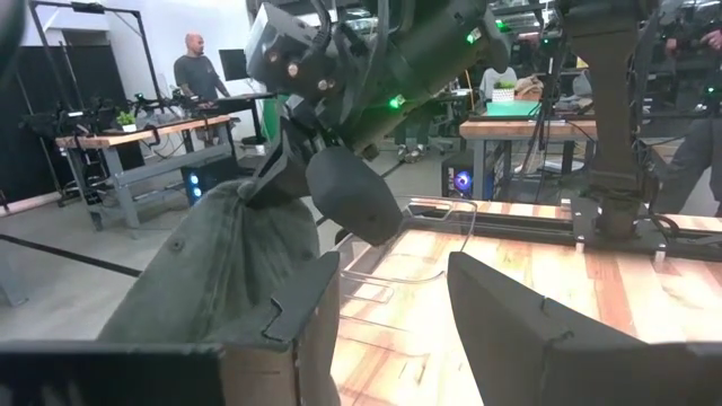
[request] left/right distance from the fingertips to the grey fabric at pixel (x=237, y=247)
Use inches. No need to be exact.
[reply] left 4 in
